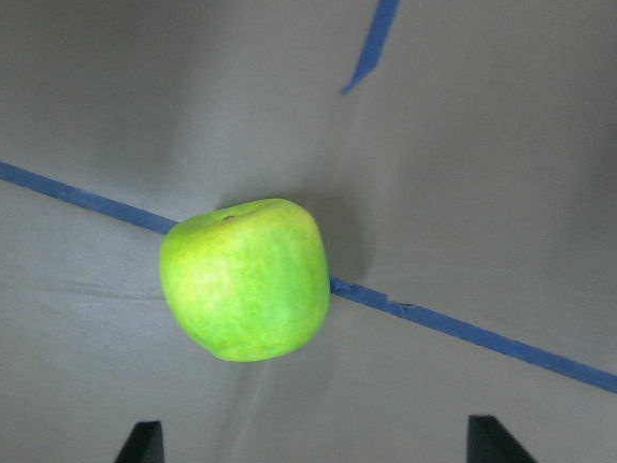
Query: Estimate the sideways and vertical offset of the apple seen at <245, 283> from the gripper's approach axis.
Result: Left by 1.0 inches, up by 1.5 inches
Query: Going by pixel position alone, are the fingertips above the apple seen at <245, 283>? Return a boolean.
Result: False
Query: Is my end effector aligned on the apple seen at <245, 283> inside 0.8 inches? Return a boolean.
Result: False
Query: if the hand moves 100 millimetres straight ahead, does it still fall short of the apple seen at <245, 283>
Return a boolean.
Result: False
